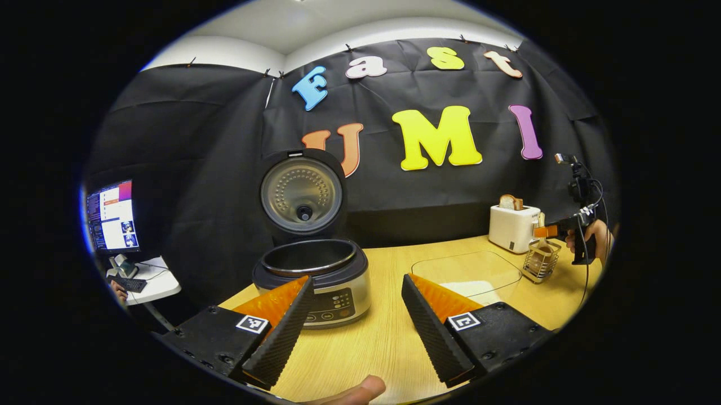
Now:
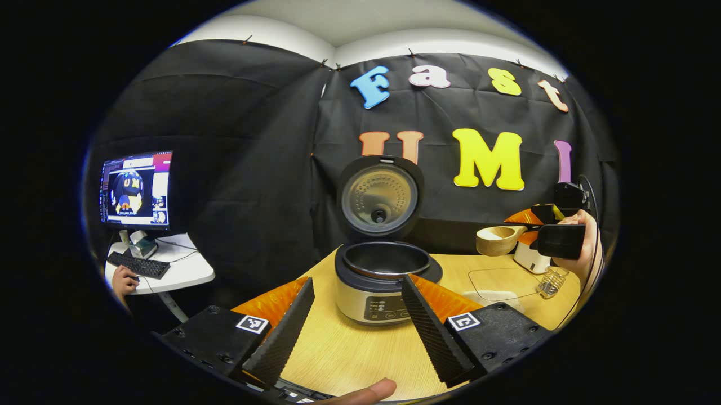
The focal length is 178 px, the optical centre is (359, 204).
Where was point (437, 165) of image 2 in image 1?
[381, 152]
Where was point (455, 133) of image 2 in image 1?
[395, 117]
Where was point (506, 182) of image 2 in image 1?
[460, 157]
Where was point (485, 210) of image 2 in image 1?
[442, 191]
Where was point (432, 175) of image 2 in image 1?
[377, 164]
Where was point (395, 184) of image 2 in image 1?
[312, 177]
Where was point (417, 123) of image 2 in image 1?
[356, 115]
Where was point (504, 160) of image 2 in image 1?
[453, 134]
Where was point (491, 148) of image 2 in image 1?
[436, 125]
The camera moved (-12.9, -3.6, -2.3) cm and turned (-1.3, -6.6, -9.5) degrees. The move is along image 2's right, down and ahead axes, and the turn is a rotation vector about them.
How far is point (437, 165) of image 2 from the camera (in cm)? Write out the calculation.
In image 1: (381, 152)
Lens distortion: too large to triangulate
Estimated depth ≈ 69.1 cm
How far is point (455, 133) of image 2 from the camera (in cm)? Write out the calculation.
In image 1: (395, 117)
Lens distortion: too large to triangulate
Estimated depth ≈ 63.1 cm
